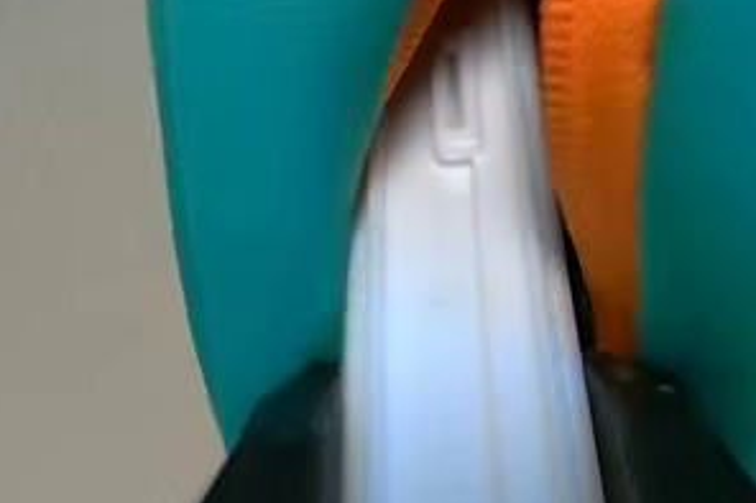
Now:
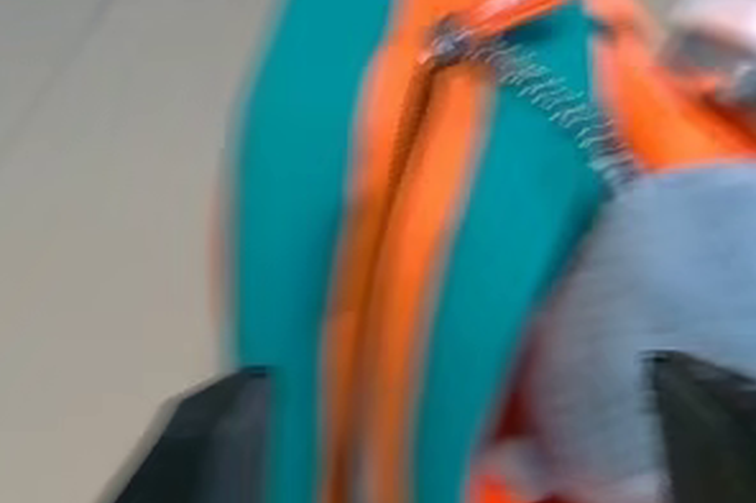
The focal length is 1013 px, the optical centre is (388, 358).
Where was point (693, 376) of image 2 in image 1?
on the gripper
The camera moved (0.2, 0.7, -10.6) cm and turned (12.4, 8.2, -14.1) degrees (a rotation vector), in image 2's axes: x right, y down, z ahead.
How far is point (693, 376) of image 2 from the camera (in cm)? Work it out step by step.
In image 1: it moves with the camera, so can't triangulate
Depth by eye ≈ 11.1 cm
